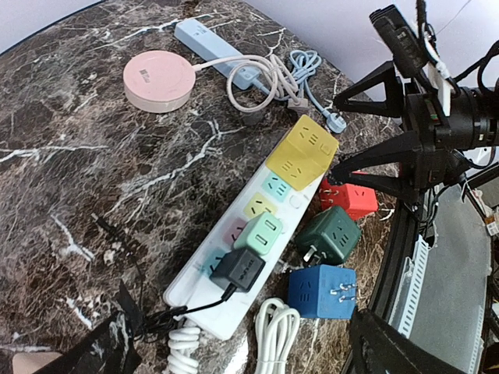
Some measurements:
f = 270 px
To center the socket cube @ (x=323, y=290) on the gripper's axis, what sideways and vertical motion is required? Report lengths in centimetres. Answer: 8 centimetres to the right; 12 centimetres down
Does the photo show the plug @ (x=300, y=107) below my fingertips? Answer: No
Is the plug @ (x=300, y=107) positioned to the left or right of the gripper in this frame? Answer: Right
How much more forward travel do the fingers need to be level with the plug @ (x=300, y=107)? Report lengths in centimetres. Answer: 37 centimetres
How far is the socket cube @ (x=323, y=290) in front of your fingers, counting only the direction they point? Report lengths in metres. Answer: 0.13 metres
